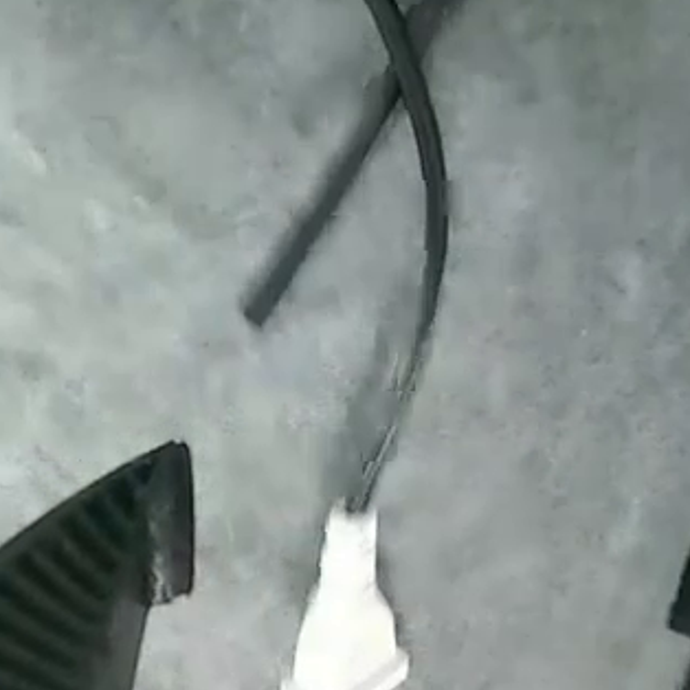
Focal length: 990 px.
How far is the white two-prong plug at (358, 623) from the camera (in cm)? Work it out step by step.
Real size ≈ 1.9 cm
Opposite edges: (306, 608), (397, 634)
Size in the image = √((397 - 306)² + (634 - 608)²) = 95 px
Distance = focal length · real size / size in the image = 990 · 1.9 / 95 = 19.8 cm
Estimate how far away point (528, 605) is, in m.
0.19
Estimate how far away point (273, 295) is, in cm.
17.7
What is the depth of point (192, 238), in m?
0.18
